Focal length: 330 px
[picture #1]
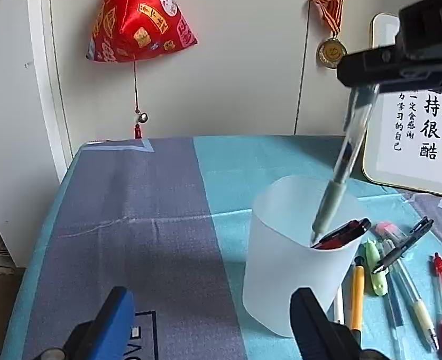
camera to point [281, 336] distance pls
Maybe 0.216 m.
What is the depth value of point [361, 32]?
Approximately 0.620 m.
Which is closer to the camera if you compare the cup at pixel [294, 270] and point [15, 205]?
It's the cup at pixel [294, 270].
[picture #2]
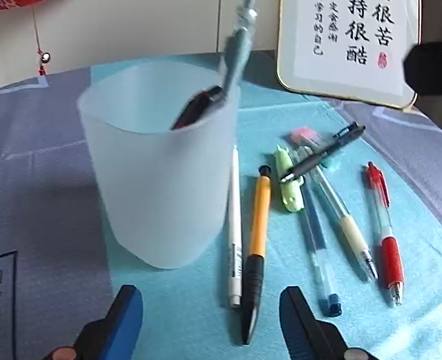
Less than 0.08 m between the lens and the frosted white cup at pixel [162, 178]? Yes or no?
No
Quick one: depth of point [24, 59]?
Around 0.534 m.
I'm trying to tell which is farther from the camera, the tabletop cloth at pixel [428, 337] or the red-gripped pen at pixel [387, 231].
Probably the red-gripped pen.
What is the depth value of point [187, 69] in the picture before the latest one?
0.631 m.
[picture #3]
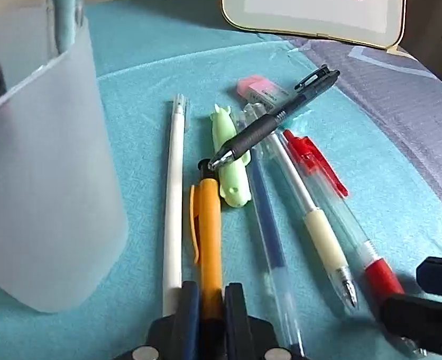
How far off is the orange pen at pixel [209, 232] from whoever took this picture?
The depth is 0.136 m.
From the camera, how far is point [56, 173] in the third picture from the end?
It's roughly 0.651 m from the lens.
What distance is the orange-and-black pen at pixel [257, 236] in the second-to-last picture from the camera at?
Close to 0.195 m.
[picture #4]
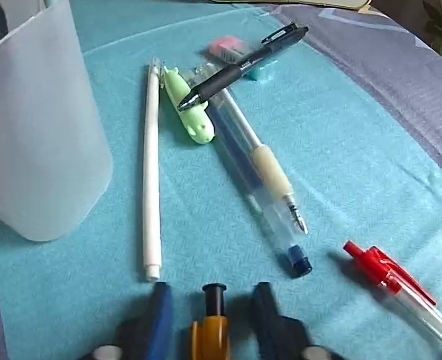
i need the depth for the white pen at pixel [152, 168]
Close to 0.156 m.
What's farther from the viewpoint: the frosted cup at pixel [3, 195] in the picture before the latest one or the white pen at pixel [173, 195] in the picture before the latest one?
The white pen, it's more distant.
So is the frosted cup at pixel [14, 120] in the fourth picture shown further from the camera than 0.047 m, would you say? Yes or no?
Yes
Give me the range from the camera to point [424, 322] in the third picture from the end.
0.157 m from the camera.
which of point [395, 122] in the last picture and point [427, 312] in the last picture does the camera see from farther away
Point [395, 122] in the last picture sits farther back.
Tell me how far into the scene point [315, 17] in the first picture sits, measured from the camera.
Point [315, 17] in the first picture sits about 0.596 m away.
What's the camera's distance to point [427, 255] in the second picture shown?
Estimated at 0.198 m.
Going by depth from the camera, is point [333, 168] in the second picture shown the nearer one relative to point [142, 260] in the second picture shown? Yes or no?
No
